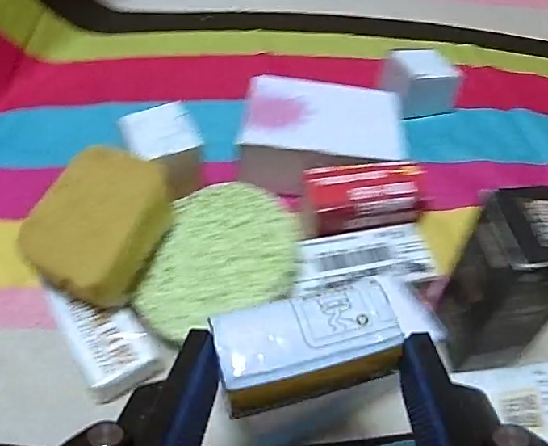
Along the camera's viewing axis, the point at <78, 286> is 7.2in out.
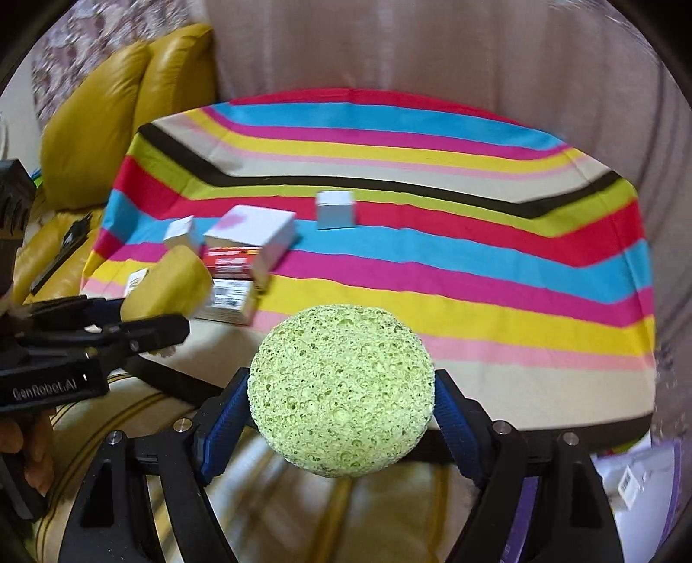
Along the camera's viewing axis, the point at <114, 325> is 3.8in out.
